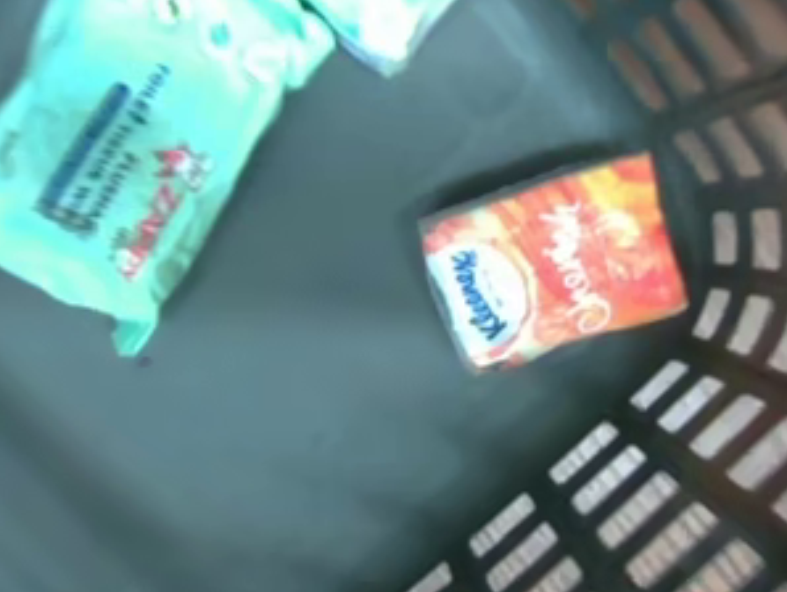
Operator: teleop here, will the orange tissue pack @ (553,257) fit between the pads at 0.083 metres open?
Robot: Yes.
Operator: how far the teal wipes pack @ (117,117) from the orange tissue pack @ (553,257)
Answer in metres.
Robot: About 0.137 metres.
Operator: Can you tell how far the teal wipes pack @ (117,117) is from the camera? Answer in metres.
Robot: Around 0.252 metres.
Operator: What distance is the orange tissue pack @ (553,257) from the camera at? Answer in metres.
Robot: The depth is 0.266 metres.
